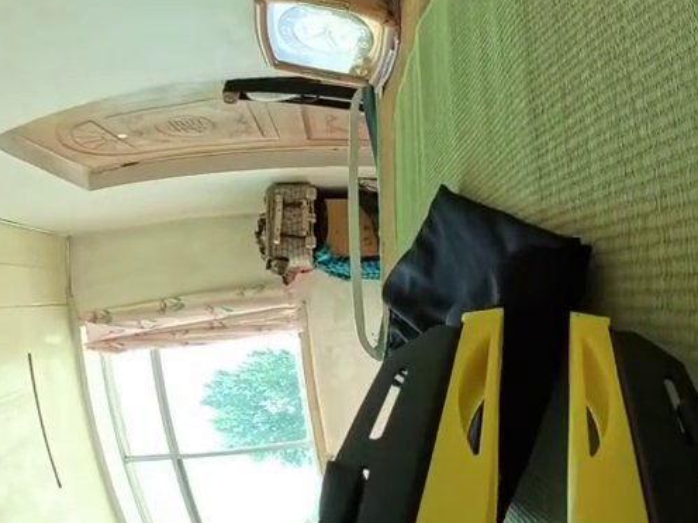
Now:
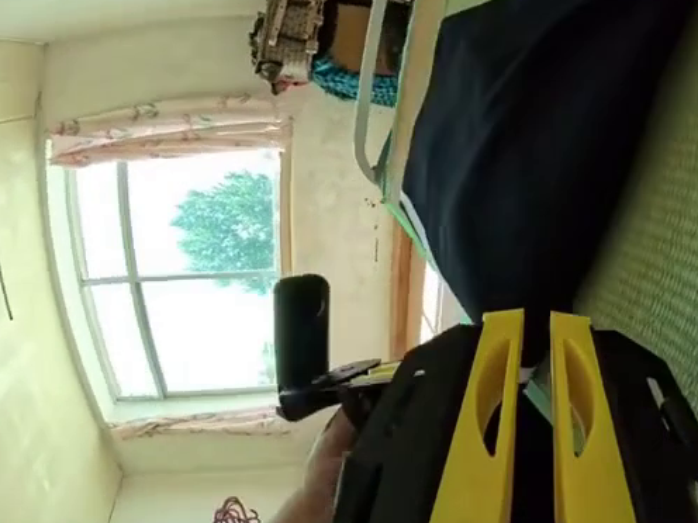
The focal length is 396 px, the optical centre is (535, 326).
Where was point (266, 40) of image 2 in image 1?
[271, 239]
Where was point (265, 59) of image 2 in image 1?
[273, 256]
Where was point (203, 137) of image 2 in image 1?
[227, 325]
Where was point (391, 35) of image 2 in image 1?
[370, 223]
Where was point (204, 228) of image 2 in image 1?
[233, 406]
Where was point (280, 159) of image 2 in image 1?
[300, 338]
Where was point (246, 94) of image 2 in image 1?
[261, 286]
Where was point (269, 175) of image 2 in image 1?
[290, 350]
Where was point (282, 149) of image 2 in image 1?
[300, 330]
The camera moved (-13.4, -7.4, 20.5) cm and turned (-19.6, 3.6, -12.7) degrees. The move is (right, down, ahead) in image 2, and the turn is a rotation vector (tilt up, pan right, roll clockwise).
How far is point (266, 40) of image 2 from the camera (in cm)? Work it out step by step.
Same point in image 1: (271, 239)
Lens distortion: too large to triangulate
Estimated depth ≈ 135.7 cm
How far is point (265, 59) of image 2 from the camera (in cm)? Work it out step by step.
Same point in image 1: (273, 256)
Lens distortion: too large to triangulate
Estimated depth ≈ 140.6 cm
